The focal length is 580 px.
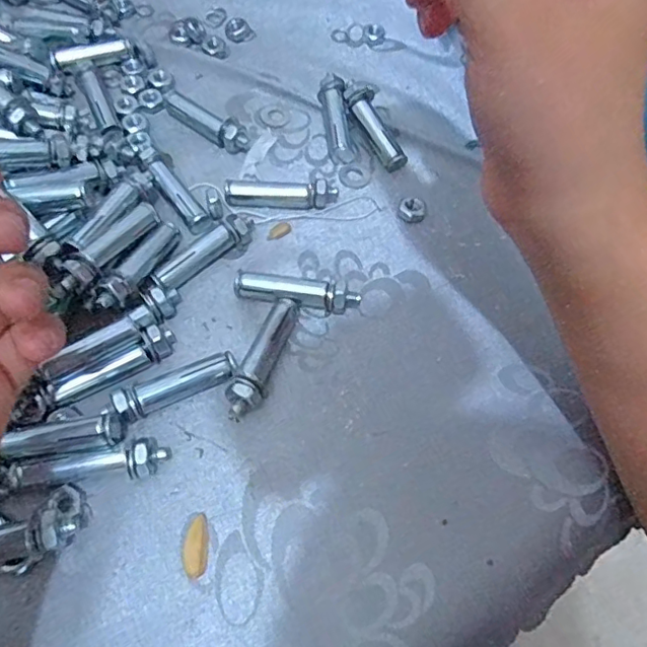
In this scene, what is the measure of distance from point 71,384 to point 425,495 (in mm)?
149

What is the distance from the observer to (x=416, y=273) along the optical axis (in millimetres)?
279

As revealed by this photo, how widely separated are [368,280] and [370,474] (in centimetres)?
9.1

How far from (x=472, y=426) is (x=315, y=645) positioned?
0.10 metres

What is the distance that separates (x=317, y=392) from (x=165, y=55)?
0.22m

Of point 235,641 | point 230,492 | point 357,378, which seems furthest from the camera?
point 357,378

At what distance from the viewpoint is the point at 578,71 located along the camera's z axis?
0.503 feet

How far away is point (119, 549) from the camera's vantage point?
0.21 m

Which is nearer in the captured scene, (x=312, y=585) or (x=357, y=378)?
(x=312, y=585)

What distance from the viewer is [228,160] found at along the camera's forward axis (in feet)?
0.99

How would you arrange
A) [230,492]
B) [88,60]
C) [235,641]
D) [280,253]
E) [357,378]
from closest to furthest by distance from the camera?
[235,641], [230,492], [357,378], [280,253], [88,60]

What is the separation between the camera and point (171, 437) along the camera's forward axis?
0.23 meters

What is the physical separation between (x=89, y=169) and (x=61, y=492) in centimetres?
14.9

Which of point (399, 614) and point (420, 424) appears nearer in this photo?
point (399, 614)

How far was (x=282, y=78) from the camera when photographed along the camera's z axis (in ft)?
1.09

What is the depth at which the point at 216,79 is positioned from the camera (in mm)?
328

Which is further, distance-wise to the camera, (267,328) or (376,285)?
(376,285)

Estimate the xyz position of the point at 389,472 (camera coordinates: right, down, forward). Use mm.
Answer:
(27, 59, 233)

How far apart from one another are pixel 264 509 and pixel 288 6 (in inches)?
11.96

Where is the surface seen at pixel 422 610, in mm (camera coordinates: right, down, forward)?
(36, 104, 211)

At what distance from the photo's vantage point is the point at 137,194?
26.8cm

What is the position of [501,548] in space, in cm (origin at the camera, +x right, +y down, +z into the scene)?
(6.8, 8.6, 22.4)

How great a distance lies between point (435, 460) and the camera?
237mm
